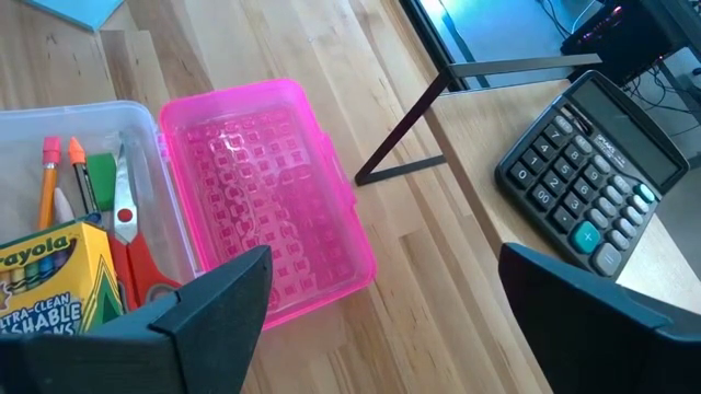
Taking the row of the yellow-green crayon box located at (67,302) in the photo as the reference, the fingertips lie above it.
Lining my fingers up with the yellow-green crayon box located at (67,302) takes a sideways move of 19 centimetres left.
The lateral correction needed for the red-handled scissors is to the left.
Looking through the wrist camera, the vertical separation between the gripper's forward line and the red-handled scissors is 10 centimetres down.
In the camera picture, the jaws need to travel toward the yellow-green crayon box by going down.
